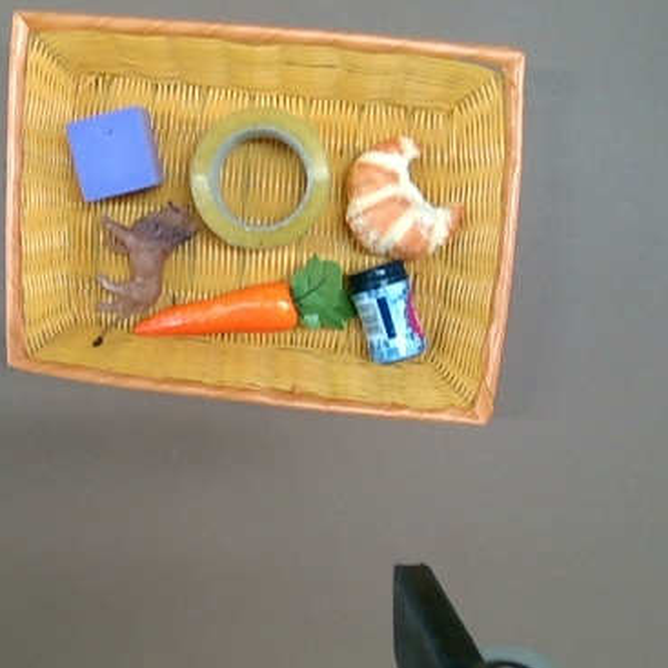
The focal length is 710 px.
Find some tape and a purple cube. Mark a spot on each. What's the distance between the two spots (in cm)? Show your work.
Tape: pixel (244, 126), depth ≈ 58.3 cm
Purple cube: pixel (111, 144), depth ≈ 55.5 cm
Offset in the image plane ≈ 10.7 cm
Depth offset = 58.3 - 55.5 = 2.8 cm
Distance = √(offset in the image plane² + depth offset²) = √(10.7² + 2.8²) = 11.1 cm
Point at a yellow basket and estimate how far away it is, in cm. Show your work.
Pixel: (366, 90)
Opposite edges: (8, 196), (514, 236)
Size in pixels = √((514 - 8)² + (236 - 196)²) = 508 px
Real size ≈ 39.9 cm
Distance = focal length × real size / size in pixels = 710 × 39.9 / 508 = 55.8 cm
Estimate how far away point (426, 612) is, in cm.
12.7
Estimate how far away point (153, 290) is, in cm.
60.9
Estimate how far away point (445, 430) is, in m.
0.62
